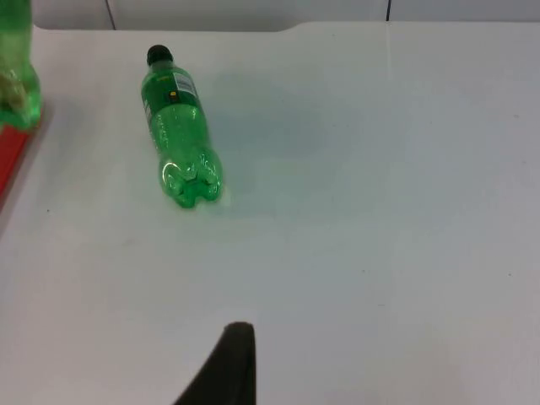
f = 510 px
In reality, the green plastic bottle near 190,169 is 57 millimetres wide.
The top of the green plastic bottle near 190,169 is 72 millimetres above the tabletop.
